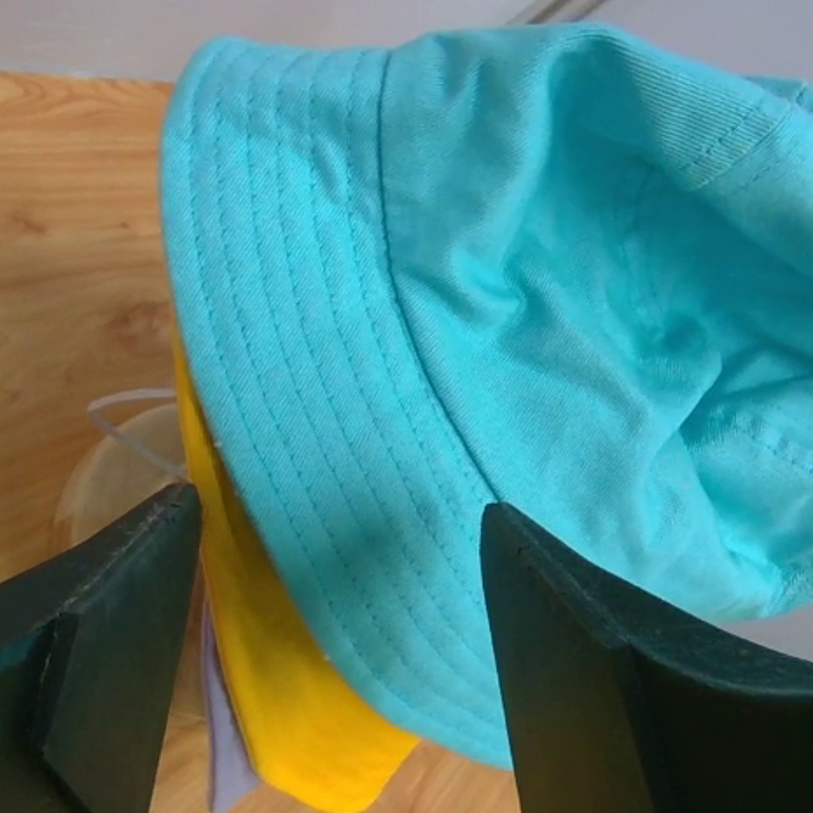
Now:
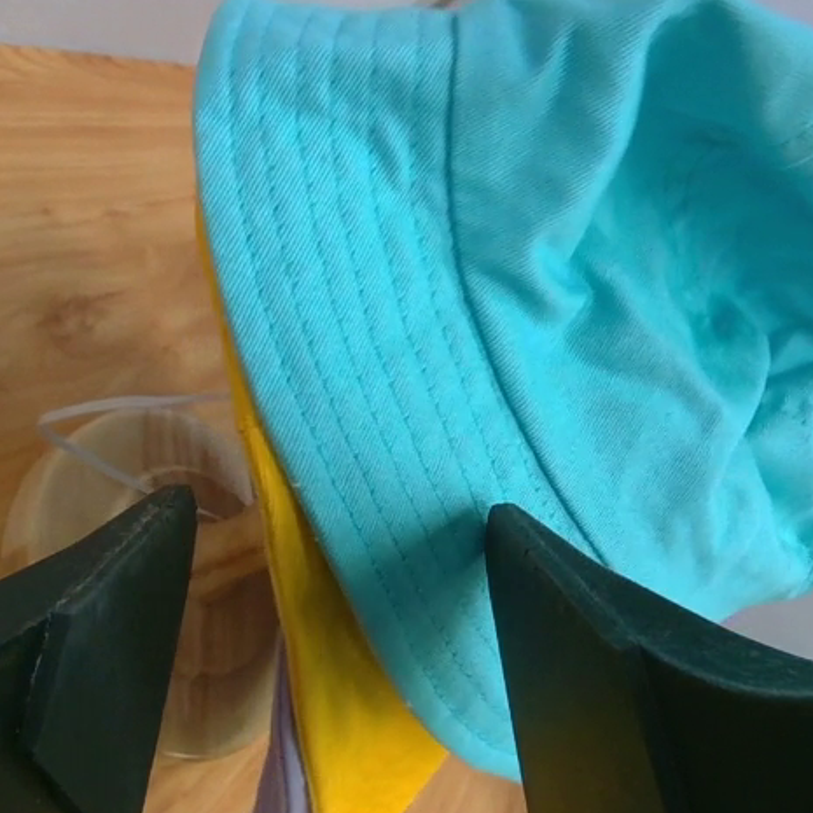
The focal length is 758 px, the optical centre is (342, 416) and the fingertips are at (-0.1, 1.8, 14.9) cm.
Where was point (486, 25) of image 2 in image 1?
[412, 60]
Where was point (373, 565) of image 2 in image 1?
[303, 542]
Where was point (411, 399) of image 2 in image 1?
[337, 381]
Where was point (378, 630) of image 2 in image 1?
[312, 612]
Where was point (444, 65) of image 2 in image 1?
[373, 95]
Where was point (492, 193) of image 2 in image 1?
[417, 206]
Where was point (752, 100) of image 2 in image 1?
[649, 127]
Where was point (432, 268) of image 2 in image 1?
[365, 270]
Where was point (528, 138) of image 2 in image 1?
[448, 159]
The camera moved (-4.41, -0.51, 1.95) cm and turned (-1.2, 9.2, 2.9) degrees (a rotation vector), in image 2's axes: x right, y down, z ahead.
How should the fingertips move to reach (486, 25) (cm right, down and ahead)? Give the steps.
Same point in image 1: (412, 60)
Lens distortion: small
Corrected for the turn = (412, 60) rotated by (1.2, -9.2, -2.9) degrees = (271, 40)
Disparity in x = 271 − 486 = -215 px
Pixels from centre = 271 − 342 = -71 px
Depth = (focal length × move right − pixels from centre × move ahead) ÷ disparity = (758 × (-4.41) − (-71) × 1.95) ÷ (-215) = (-3342.78 − (-138.45)) ÷ (-215) = -3204.33 ÷ (-215) = 14.9 cm
Right of the camera = (x − centre x) × depth ÷ focal length = (486 − 342) × 14.9 ÷ 758 = 2.8 cm
Down from the camera = (y − centre y) × depth ÷ focal length = (25 − 416) × 14.9 ÷ 758 = -7.7 cm
Offset = (right, down, depth) − fingertips = (2.8, -7.7, 14.9) − (-0.1, 1.8, 14.9) = (2.9, -9.5, 0.0) cm
If I closed now, would that point be between the fingertips? no
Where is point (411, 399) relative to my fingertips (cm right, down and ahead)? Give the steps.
Same point in image 1: (337, 381)
Lens distortion: small
Corrected for the turn = (337, 381) rotated by (1.2, -9.2, -2.9) degrees = (212, 368)
Disparity in x = 212 − 411 = -199 px
Pixels from centre = 212 − 342 = -130 px
Depth = (focal length × move right − pixels from centre × move ahead) ÷ disparity = (758 × (-4.41) − (-130) × 1.95) ÷ (-199) = (-3342.78 − (-253.5)) ÷ (-199) = -3089.28 ÷ (-199) = 15.5 cm
Right of the camera = (x − centre x) × depth ÷ focal length = (411 − 342) × 15.5 ÷ 758 = 1.4 cm
Down from the camera = (y − centre y) × depth ÷ focal length = (399 − 416) × 15.5 ÷ 758 = -0.3 cm
Offset = (right, down, depth) − fingertips = (1.4, -0.3, 15.5) − (-0.1, 1.8, 14.9) = (1.5, -2.1, 0.6) cm
If I closed now, would that point be between the fingertips? no
